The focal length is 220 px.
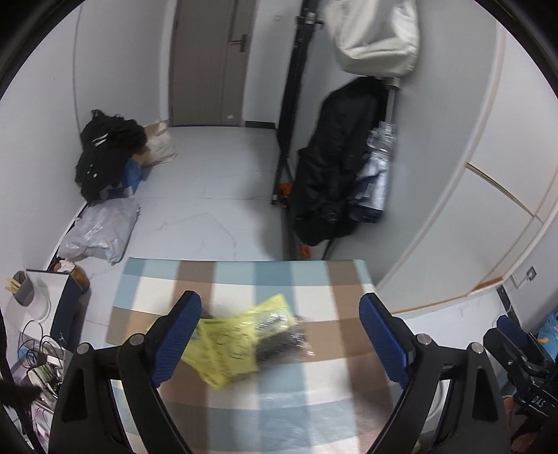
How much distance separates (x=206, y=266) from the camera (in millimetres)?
334

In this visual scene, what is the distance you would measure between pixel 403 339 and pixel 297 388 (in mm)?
221

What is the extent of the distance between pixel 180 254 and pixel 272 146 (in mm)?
1321

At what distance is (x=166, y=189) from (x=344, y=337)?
1.235 m

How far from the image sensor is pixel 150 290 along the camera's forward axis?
11.19 inches

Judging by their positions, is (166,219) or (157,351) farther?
(166,219)

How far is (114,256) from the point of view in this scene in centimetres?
70.2

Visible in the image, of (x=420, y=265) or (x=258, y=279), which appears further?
(x=420, y=265)

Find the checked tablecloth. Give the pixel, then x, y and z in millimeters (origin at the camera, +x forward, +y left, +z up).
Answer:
(279, 279), at (341, -3, -67)

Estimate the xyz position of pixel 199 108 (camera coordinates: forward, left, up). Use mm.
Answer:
(1895, 845, 1394)

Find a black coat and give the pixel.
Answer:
[335,161]

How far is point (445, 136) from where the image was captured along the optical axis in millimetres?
247

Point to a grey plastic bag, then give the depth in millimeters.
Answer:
[101,231], 691 millimeters

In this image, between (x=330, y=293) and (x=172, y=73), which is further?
(x=172, y=73)

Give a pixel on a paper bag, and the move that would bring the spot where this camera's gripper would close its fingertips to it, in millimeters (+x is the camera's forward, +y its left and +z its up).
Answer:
(160, 143), offset (1073, 795, 677)

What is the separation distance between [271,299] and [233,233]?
2.351 ft

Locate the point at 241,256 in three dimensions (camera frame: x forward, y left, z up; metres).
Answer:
(0.897, 0.155, -0.075)

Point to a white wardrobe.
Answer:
[471,175]

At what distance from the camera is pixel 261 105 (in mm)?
1976

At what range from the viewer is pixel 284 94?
1.708 m

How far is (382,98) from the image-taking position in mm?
344

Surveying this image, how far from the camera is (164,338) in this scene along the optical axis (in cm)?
6.9
